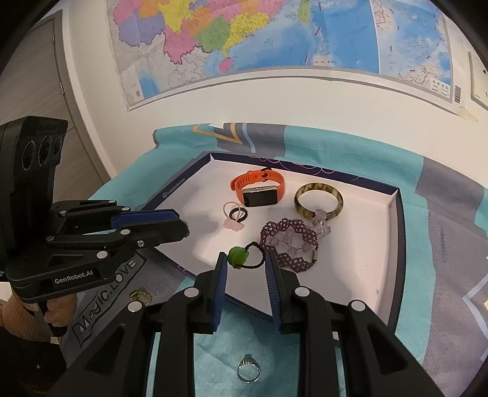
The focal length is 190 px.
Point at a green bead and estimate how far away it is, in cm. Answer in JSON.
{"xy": [238, 255], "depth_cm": 12.4}
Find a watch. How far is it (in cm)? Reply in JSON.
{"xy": [260, 196], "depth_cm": 22.3}
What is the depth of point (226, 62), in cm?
27.9
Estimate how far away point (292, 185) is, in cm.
24.8
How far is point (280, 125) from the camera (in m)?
0.316
